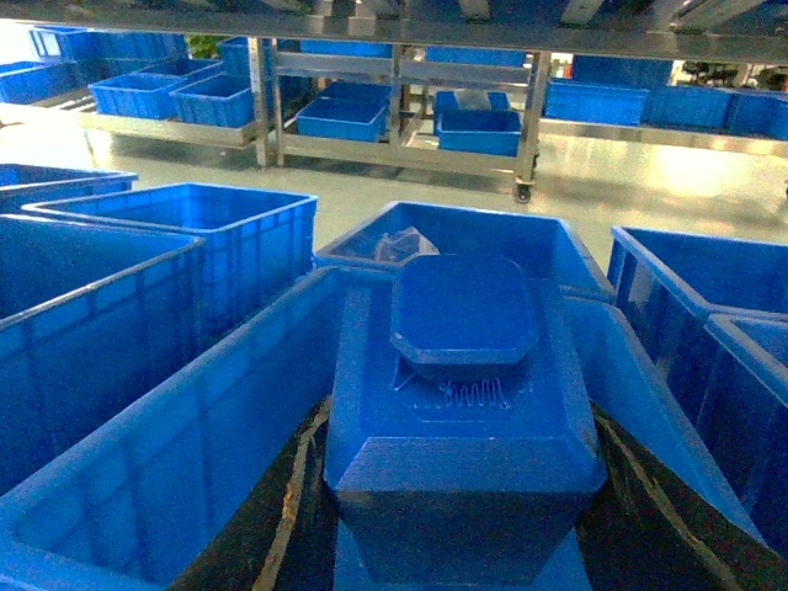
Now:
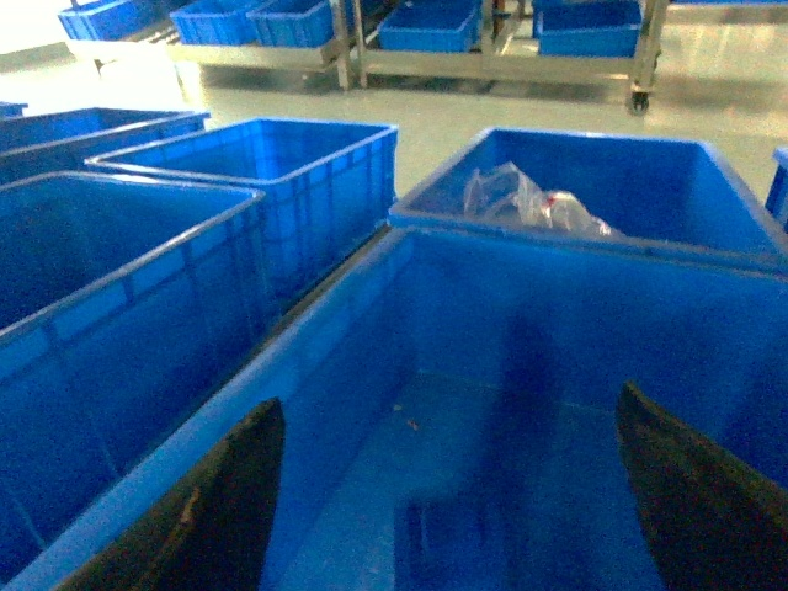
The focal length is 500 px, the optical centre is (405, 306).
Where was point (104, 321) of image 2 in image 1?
[70, 328]
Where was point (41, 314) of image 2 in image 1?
[23, 314]
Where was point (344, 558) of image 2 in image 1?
hidden
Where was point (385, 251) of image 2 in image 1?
[313, 281]
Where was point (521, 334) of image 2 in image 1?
hidden
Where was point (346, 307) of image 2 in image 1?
[284, 316]
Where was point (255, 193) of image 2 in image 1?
[196, 239]
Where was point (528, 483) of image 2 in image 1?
hidden
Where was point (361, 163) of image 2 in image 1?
[285, 224]
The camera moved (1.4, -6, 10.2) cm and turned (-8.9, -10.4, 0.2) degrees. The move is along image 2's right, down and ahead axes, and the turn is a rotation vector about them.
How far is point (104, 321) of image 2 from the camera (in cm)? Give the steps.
Same point in image 1: (70, 328)
Lens distortion: small
Corrected for the turn = (70, 328) rotated by (8.9, 10.4, -0.2) degrees = (187, 252)
Shift in x = 187 - 104 = 83 px
Pixels from centre = 187 - 405 = -218 px
Depth = (focal length × move right - pixels from centre × move ahead) / shift = (500 × 1.4 - (-218) × 10.2) / 83 = (700 - (-2223.6)) / 83 = 2923.6 / 83 = 35.2 cm
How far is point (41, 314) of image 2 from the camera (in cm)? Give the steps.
Same point in image 1: (23, 314)
Lens distortion: small
Corrected for the turn = (23, 314) rotated by (8.9, 10.4, -0.2) degrees = (148, 240)
Shift in x = 148 - 41 = 107 px
Pixels from centre = 148 - 405 = -257 px
Depth = (focal length × move right - pixels from centre × move ahead) / shift = (500 × 1.4 - (-257) × 10.2) / 107 = (700 - (-2621.4)) / 107 = 3321.4 / 107 = 31.0 cm
